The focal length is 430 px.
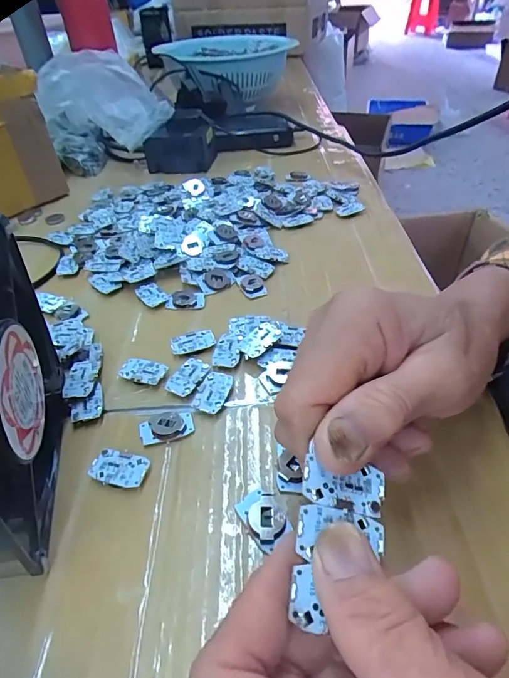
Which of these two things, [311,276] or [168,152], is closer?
[311,276]

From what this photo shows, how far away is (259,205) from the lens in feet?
1.351

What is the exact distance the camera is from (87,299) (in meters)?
0.339

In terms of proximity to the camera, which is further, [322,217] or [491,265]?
[322,217]

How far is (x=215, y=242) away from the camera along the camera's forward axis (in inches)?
14.62

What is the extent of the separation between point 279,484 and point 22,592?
0.123 meters

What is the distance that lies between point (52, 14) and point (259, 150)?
688 mm

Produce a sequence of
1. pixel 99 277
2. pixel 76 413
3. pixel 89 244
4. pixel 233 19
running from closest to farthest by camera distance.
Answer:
pixel 76 413 < pixel 99 277 < pixel 89 244 < pixel 233 19

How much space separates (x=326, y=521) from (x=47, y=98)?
0.556 meters

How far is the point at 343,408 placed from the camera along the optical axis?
0.154 m

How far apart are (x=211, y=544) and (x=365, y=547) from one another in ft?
0.293

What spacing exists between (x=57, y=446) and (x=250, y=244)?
0.713 ft

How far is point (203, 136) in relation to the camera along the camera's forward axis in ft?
1.685

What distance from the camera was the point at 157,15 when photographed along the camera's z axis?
970 mm

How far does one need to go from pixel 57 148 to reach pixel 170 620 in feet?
1.729

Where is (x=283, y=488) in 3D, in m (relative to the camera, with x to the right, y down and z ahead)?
(0.015, 0.074, 0.212)

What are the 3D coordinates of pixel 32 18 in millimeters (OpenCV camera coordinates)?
(-268, -387, 515)

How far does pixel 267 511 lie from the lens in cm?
20.1

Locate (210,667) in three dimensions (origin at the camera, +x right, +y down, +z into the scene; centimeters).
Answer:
(-1.1, 8.3, 10.8)

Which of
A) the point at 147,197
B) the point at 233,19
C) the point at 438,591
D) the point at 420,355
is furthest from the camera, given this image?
the point at 233,19

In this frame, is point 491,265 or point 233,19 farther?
point 233,19

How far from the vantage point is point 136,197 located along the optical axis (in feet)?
1.524

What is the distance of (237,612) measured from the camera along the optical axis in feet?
0.395
